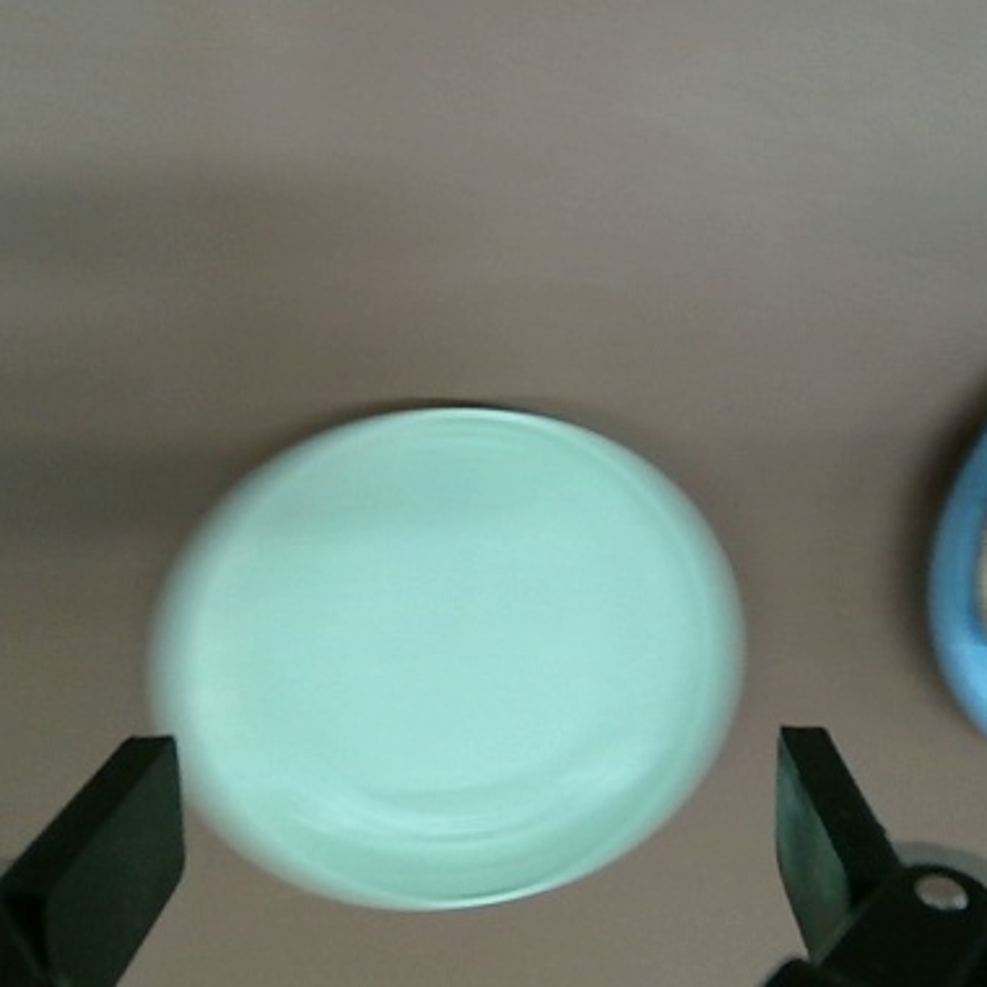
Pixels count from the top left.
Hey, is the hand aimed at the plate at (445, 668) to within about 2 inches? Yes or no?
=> no
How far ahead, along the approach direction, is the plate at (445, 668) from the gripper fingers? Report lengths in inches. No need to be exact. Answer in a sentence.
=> Along where the gripper points, the separation between its tips and the plate at (445, 668) is 8 inches.
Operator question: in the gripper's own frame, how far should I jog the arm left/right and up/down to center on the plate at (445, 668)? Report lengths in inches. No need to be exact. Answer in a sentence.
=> Aligning the claw with the plate at (445, 668) in the end effector's frame takes 1 inch left and 3 inches down.
